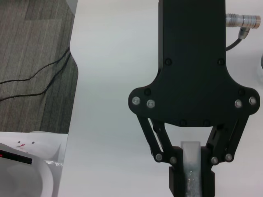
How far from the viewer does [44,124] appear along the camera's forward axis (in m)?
1.371

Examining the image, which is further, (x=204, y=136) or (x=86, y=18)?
(x=86, y=18)

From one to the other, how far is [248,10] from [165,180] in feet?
0.988

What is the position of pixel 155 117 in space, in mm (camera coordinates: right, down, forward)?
(14, 12, 165)

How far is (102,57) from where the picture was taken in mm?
418

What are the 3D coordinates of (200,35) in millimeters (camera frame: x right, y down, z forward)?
(43, -41, 163)

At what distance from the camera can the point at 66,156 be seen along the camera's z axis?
1.200 feet

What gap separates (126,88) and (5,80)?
137.1cm

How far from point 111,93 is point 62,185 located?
149 mm

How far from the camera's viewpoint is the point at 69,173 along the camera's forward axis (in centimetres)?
35.4

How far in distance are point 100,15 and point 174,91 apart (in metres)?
0.335

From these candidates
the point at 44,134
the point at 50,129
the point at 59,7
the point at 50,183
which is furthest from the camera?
the point at 59,7

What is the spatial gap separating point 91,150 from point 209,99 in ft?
0.786

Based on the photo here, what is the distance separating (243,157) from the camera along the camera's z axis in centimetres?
32.6

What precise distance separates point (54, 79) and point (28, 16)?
1.809 feet

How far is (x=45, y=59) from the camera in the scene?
1533mm

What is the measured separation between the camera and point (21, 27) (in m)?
1.666

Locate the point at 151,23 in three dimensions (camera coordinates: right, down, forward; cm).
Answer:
(3.0, -13.1, 43.0)

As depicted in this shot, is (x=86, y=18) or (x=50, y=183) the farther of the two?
(x=50, y=183)

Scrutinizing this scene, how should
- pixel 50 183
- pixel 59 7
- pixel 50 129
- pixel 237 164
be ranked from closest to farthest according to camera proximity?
1. pixel 237 164
2. pixel 50 183
3. pixel 50 129
4. pixel 59 7

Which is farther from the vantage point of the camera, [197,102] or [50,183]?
[50,183]

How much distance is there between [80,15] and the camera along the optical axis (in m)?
0.459

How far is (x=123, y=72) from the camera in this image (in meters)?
0.402
